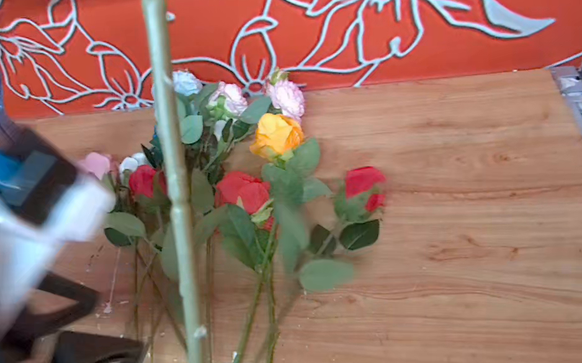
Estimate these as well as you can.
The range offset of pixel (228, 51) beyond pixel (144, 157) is 9.5 cm.
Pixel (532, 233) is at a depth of 49.2 cm.
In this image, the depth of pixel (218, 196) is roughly 50.5 cm.
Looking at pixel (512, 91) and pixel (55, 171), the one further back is pixel (512, 91).
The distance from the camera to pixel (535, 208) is 51.2 cm.
